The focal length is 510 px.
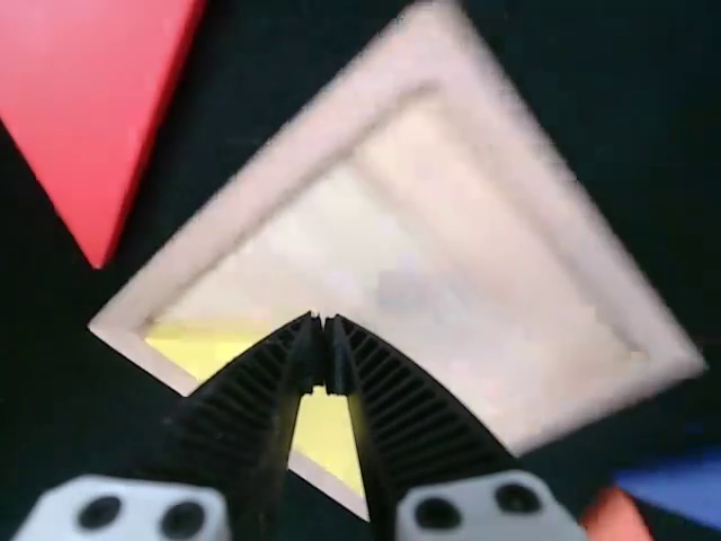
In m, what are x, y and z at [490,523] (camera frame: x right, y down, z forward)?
(0.016, 0.035, 0.071)

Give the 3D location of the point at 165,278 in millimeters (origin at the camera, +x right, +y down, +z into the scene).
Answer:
(-62, 2, 152)

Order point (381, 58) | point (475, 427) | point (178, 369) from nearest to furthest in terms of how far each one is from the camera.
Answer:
1. point (475, 427)
2. point (381, 58)
3. point (178, 369)

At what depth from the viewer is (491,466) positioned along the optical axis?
3.26 inches

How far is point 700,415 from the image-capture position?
6.43 inches

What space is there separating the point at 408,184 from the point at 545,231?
40mm

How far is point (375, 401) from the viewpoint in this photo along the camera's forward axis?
0.322 feet

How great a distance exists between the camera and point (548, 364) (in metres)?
0.159

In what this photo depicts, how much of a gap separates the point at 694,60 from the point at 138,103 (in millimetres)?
131

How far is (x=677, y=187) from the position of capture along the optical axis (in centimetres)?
12.9

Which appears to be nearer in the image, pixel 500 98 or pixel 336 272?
pixel 500 98

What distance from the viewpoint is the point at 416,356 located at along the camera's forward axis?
0.532 feet

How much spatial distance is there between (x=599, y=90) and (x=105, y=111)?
4.72 inches

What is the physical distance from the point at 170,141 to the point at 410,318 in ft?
0.271

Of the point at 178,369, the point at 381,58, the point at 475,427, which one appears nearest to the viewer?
the point at 475,427

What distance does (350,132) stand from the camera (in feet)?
0.417

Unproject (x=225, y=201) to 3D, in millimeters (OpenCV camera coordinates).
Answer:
(-40, -19, 138)

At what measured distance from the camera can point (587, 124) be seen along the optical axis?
123mm

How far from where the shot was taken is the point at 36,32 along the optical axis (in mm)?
118

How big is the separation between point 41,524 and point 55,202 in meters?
0.098

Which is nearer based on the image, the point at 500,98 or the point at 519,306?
the point at 500,98

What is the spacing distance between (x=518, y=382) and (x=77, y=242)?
140mm

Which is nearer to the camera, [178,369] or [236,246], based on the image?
[236,246]
